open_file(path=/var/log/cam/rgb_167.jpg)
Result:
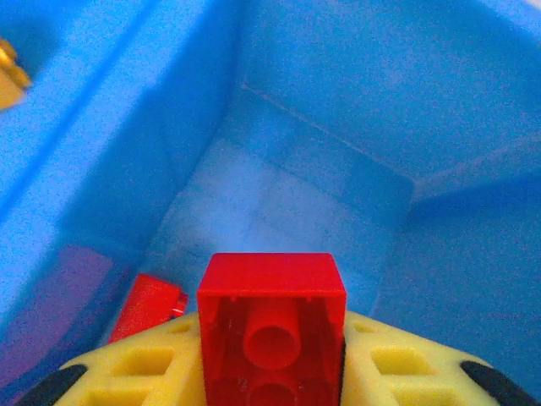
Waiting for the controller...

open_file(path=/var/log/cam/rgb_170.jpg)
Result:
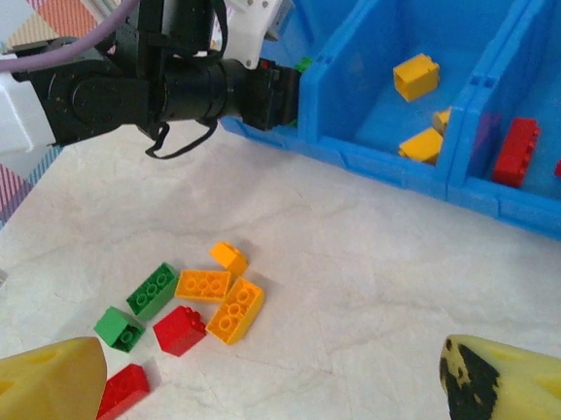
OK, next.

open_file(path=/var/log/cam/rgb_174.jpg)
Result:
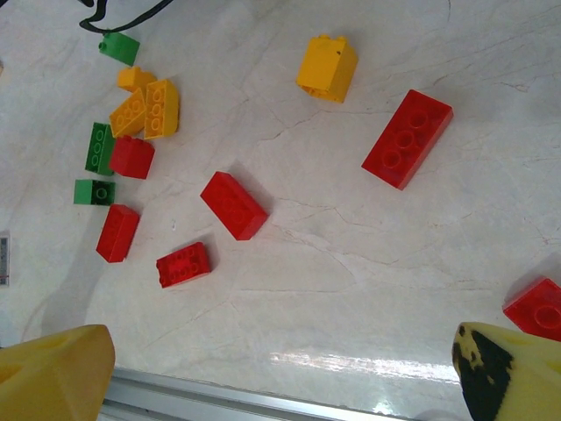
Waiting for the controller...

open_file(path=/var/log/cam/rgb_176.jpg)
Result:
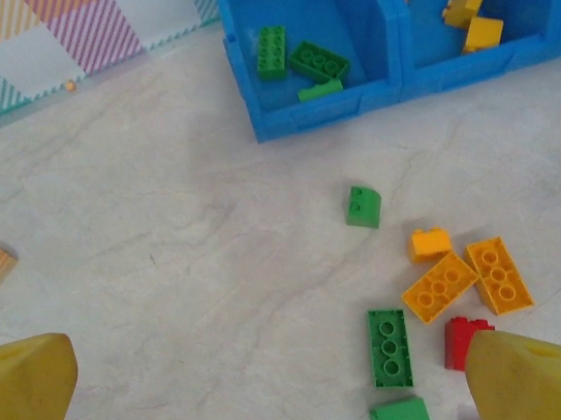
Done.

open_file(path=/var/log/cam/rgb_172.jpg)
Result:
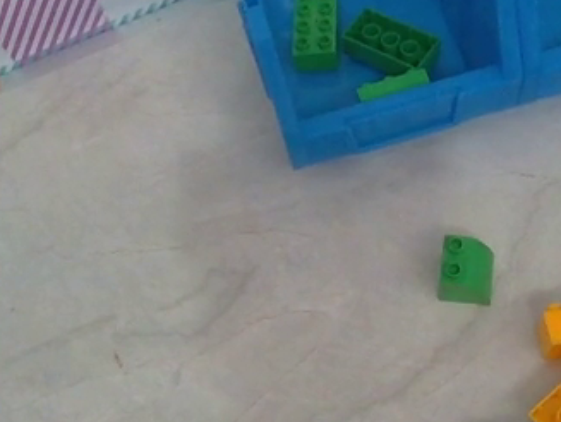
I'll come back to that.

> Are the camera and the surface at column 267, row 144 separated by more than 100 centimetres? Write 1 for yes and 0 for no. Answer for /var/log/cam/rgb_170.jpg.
0
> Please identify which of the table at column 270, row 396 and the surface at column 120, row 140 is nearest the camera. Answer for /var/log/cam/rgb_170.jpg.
The table at column 270, row 396
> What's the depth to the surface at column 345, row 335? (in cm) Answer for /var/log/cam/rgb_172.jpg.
41 centimetres
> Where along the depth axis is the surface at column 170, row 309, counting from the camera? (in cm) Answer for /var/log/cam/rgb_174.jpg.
38 centimetres
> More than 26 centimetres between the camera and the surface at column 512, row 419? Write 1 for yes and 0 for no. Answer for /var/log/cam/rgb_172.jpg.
1
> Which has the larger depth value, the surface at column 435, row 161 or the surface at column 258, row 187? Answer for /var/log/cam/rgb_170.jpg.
The surface at column 258, row 187
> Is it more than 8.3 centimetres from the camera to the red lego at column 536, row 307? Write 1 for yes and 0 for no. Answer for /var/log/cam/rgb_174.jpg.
1
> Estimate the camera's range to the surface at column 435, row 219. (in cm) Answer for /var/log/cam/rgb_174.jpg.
25 centimetres
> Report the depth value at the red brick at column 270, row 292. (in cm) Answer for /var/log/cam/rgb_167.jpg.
7 centimetres
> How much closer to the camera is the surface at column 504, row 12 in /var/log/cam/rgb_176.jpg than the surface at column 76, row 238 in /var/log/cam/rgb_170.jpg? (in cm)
13 centimetres
